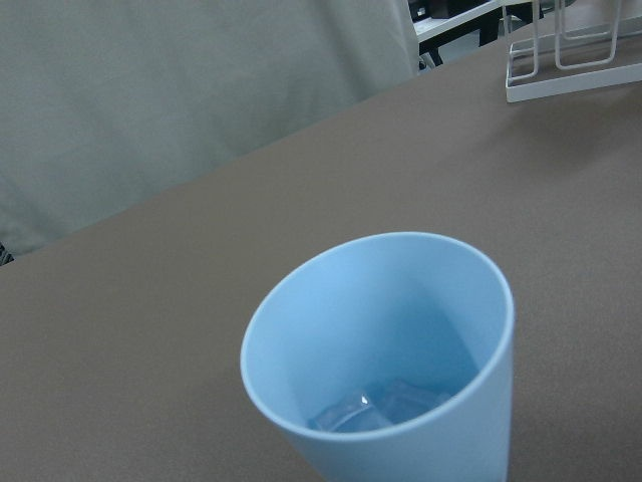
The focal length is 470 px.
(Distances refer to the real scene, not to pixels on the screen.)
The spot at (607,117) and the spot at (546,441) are 27 centimetres apart.
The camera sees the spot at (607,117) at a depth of 34 centimetres.
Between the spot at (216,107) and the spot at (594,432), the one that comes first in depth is the spot at (594,432).
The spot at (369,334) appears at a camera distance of 18 centimetres.
